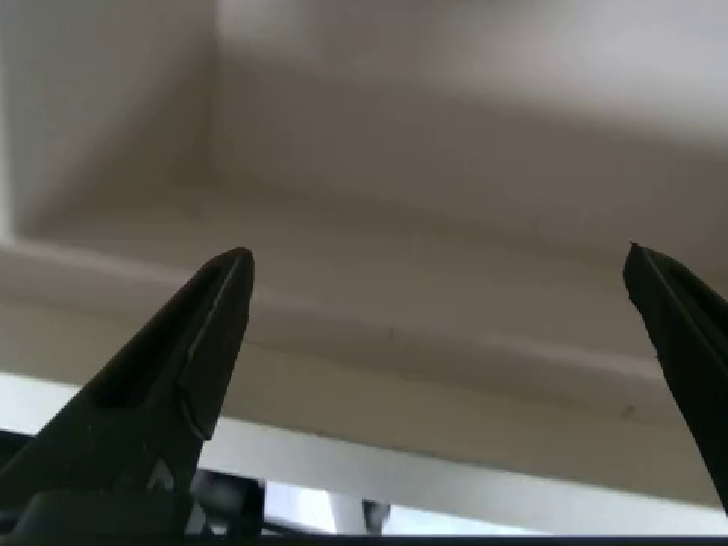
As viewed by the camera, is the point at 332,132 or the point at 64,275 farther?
the point at 332,132

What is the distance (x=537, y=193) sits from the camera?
0.225 m

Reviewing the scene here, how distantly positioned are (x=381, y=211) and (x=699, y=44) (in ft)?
0.493

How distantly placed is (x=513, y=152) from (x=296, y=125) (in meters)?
0.100

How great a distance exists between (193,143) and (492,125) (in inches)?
5.25

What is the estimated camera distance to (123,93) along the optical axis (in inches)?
7.02

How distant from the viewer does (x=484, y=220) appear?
9.29 inches

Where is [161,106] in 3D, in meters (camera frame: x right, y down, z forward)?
(-0.079, -0.065, 0.200)

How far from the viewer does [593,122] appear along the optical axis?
0.679ft

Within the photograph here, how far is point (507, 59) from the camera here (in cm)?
20.2

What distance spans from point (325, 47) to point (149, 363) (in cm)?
17.0

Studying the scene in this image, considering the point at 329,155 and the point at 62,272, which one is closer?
the point at 62,272

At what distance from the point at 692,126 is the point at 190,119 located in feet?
0.711

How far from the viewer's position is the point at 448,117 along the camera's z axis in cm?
21.7

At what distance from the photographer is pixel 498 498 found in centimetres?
13.3

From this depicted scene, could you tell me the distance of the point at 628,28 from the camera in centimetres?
18.8

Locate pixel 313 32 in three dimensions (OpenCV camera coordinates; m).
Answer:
(-0.021, -0.103, 0.213)

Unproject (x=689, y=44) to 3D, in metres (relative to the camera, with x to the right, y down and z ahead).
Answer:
(0.131, -0.092, 0.187)

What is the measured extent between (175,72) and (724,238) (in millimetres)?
253

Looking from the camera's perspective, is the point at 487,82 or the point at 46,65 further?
the point at 487,82

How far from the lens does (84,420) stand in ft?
0.243
